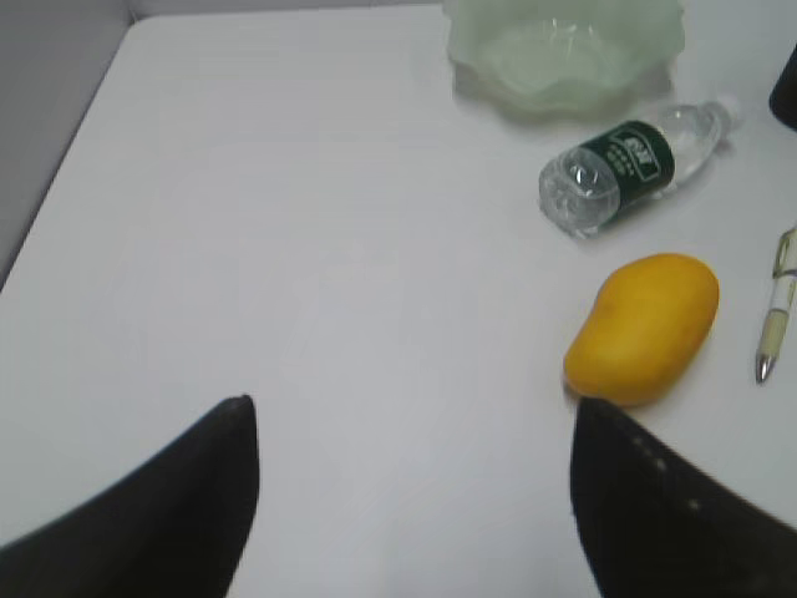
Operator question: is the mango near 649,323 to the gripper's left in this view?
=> No.
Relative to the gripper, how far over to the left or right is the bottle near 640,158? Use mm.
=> Right: 160 mm.
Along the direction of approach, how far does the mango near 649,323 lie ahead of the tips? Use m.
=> About 0.211 m.
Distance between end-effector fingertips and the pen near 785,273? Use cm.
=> About 38.2 cm.
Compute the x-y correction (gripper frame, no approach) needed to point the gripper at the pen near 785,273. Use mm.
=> Right: 249 mm, down: 68 mm.
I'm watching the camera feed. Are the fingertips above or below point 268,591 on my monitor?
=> Above.
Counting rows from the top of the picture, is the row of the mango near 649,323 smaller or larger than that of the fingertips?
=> Smaller.
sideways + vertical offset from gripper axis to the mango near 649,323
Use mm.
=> Right: 135 mm, down: 71 mm.
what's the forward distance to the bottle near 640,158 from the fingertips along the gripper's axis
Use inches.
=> About 12.7 in.
